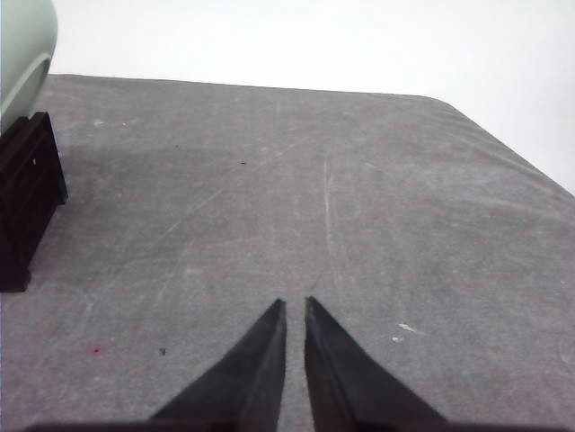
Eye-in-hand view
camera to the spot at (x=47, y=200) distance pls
0.318m
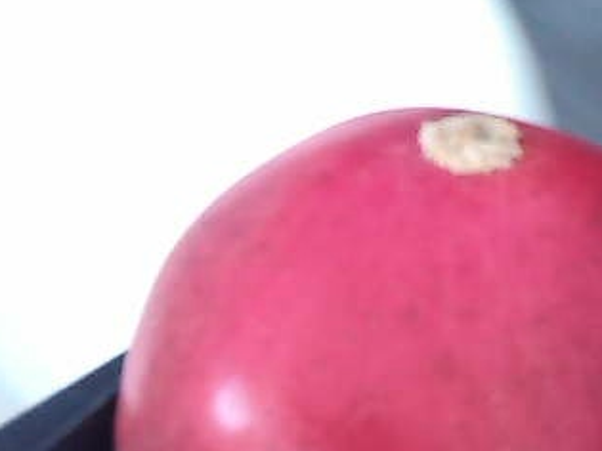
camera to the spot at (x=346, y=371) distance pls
0.075m
